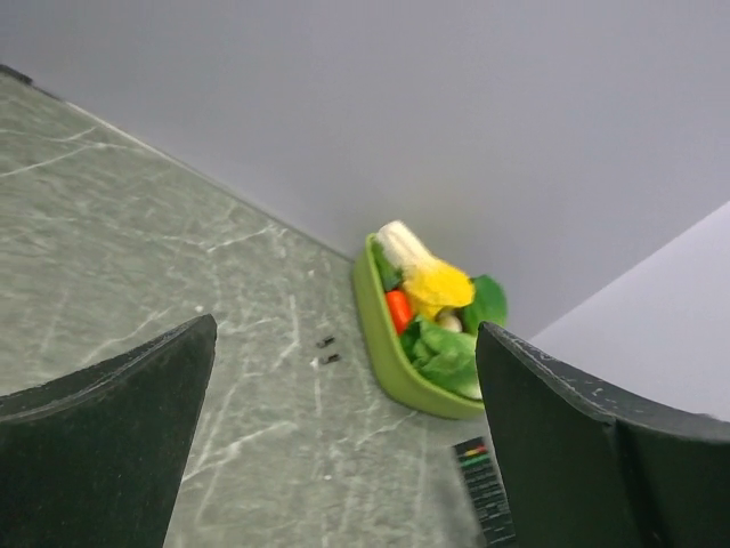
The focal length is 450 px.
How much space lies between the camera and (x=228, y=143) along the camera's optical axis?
738 mm

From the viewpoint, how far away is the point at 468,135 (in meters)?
0.77

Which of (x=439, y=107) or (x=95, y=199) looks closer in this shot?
(x=95, y=199)

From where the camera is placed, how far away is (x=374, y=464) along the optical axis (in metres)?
0.59

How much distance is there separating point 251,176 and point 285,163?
2.59 inches

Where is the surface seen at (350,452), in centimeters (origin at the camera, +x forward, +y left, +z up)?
(57.1, 1.6, -22.5)

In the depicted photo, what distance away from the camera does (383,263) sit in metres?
0.79

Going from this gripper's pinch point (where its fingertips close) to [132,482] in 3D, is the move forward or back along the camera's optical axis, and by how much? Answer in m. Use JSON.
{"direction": "back", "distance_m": 0.052}

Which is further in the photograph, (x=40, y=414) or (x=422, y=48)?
(x=422, y=48)

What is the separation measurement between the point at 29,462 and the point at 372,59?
70.5 cm

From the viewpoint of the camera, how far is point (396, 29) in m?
0.65

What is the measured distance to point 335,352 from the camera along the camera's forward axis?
68.6 centimetres

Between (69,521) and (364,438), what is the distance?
557mm

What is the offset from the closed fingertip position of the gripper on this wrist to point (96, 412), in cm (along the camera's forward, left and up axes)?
(-6.5, 4.5, -0.8)

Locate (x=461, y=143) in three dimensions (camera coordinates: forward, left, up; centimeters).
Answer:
(77.6, -17.1, 23.2)

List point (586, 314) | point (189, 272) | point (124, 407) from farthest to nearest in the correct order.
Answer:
point (586, 314), point (189, 272), point (124, 407)

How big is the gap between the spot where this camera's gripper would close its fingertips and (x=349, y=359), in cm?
55.8

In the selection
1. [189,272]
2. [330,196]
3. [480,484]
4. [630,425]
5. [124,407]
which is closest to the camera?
[630,425]

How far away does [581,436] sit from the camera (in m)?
0.08

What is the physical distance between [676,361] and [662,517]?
987 mm

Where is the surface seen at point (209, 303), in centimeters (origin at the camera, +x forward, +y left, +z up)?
(58.0, 20.1, -3.4)

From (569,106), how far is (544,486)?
2.620 ft

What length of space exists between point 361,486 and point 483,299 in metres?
0.43

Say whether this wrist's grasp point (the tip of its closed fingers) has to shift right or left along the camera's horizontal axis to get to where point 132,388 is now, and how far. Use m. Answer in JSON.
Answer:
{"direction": "left", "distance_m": 0.044}

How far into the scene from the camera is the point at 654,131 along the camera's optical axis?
794 millimetres

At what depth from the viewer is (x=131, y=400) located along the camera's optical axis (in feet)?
0.32

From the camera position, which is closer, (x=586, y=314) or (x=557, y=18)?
(x=557, y=18)
